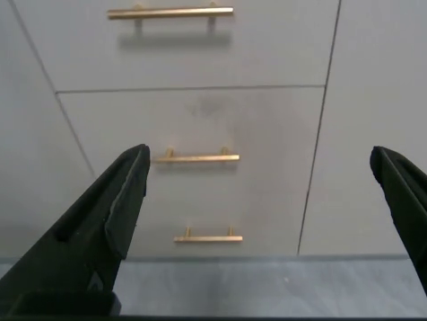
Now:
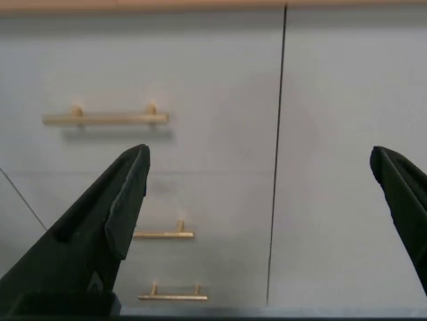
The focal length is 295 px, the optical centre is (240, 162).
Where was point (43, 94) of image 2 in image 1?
out of view
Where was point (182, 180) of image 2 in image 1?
[232, 96]
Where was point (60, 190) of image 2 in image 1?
[110, 108]
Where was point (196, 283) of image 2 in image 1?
[230, 226]
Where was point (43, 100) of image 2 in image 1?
out of view
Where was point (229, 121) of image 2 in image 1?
[285, 23]
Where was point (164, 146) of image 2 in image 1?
[221, 51]
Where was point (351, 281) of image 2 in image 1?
[380, 224]
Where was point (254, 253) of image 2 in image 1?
[291, 187]
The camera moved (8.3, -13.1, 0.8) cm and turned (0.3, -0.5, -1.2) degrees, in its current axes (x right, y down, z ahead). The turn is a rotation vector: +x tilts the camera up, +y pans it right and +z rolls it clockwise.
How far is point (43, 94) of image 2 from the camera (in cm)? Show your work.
Match in image 1: out of view, so can't triangulate
Depth by eye ≈ 34.7 cm
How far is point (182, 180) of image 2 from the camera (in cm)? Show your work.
Match in image 1: (232, 96)
Lens distortion: small
Without the rotation = (232, 96) rotated by (-0.3, 0.5, 1.2) degrees = (236, 98)
Shift in y = 98 - 180 = -82 px
Pixels from centre = 98 - 162 = -64 px
Depth = (focal length · move down - pixels from centre · move ahead) / shift = (295 · (-13.1) - (-64) · 0.8) / (-82) = (-3864.5 - (-51.2)) / (-82) = -3813.3 / (-82) = 46.5 cm
